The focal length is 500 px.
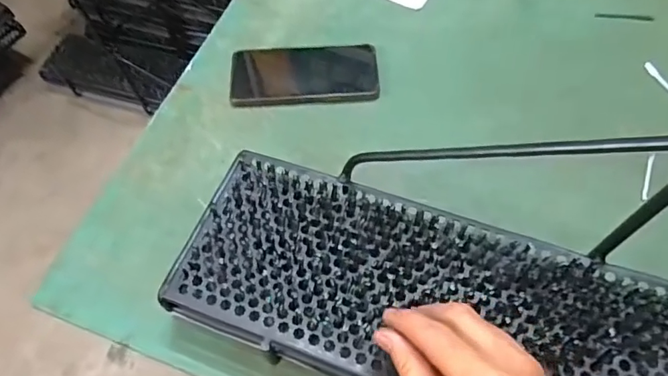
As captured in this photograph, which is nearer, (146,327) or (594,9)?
(146,327)

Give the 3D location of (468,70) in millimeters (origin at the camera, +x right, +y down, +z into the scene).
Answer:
(149, -130, 555)

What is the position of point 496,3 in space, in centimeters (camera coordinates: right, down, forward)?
(19.5, -22.2, 60.4)

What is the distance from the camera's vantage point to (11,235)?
1.221 m

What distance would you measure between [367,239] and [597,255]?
17.5 cm

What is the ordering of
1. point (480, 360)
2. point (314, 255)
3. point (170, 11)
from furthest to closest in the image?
point (170, 11)
point (314, 255)
point (480, 360)

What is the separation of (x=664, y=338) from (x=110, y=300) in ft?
1.434

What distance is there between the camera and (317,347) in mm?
354

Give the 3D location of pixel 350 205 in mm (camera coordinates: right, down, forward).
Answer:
(13, 14, 406)

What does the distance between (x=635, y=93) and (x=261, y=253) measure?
0.441 meters

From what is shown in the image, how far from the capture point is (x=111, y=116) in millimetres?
1348

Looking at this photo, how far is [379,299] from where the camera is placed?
36.9 centimetres

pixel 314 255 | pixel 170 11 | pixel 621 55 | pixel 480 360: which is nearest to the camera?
pixel 480 360

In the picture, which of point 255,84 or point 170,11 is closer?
point 255,84

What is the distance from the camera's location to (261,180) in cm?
41.7

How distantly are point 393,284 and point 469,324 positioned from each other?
97 mm

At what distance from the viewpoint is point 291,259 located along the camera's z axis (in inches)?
15.19

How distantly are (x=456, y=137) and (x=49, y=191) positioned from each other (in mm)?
1158

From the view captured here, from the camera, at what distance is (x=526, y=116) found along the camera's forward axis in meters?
0.528

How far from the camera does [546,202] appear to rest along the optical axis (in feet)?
1.609

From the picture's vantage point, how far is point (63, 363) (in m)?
1.087

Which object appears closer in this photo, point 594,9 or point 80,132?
point 594,9

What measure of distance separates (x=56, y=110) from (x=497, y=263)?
131.4cm
